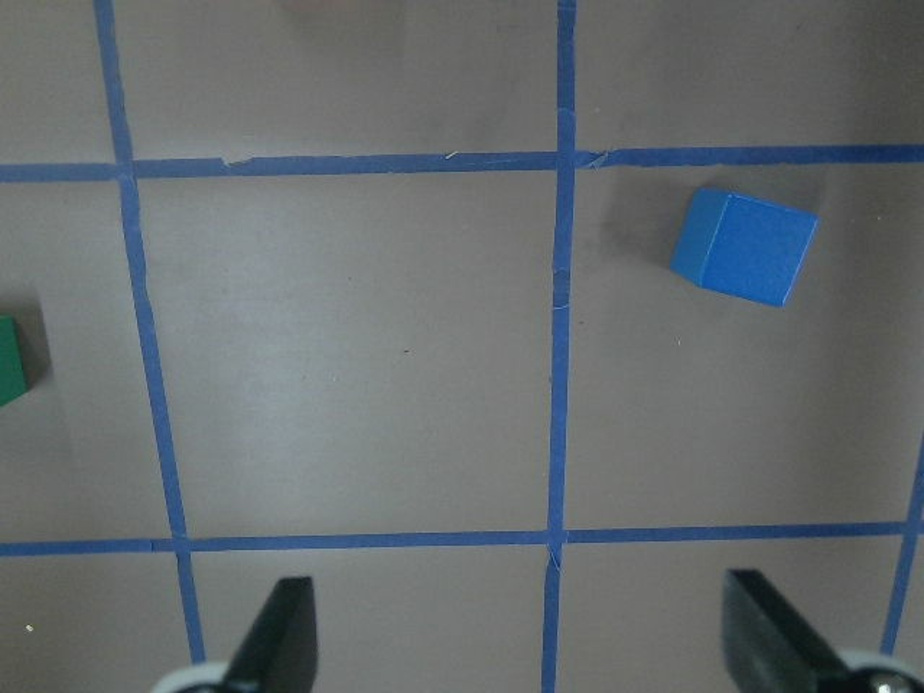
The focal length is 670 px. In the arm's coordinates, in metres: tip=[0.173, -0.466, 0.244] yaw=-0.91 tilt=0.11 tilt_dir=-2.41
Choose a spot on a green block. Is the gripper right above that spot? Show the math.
Green block: at (10, 364)
Spot straight below the gripper: (481, 351)
Gap right in the image ≈ -0.277 m
Gap up in the image ≈ 0.004 m
Image right, in the arm's axes = (cos(yaw), sin(yaw)) = (cos(-0.91), sin(-0.91)) = (0.614, -0.790)
Image up, in the arm's axes = (-sin(yaw), cos(yaw)) = (0.790, 0.614)
Move = gap right × image right + gap up × image up = -0.277 × (0.614, -0.790) + 0.004 × (0.790, 0.614) = (-0.167, 0.221) m
Goal = tip + move = (0.173, -0.466) + (-0.167, 0.221) = (0.006, -0.245) m
Distance to move = √((-0.167)² + 0.221²) = 0.277 m
Lined up (within 0.02 m)? 0.277 ≥ 0.02, so no
